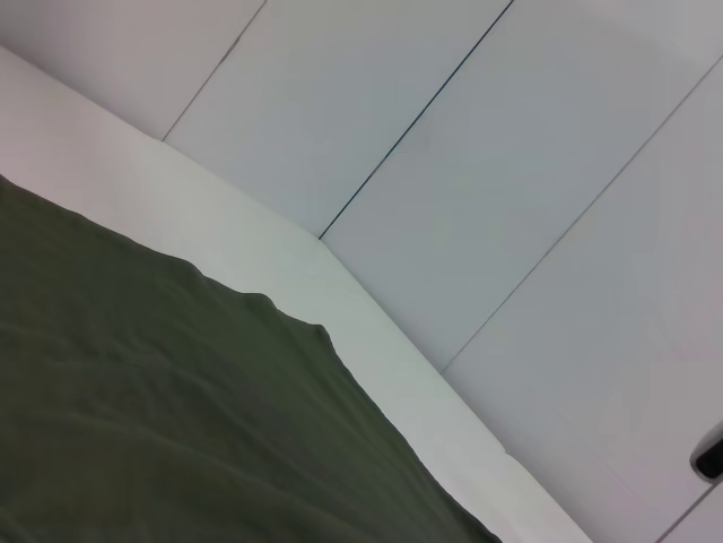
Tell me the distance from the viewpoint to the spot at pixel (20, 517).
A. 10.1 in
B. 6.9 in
A

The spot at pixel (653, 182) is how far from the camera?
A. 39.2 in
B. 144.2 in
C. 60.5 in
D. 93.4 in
A

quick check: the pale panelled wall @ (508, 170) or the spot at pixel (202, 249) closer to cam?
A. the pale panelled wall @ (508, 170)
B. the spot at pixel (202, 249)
B

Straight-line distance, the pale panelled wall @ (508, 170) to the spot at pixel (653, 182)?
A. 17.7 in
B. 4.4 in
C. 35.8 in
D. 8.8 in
D

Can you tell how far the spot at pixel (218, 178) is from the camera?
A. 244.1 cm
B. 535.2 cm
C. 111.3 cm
C

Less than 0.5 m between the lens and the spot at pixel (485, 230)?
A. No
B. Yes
A

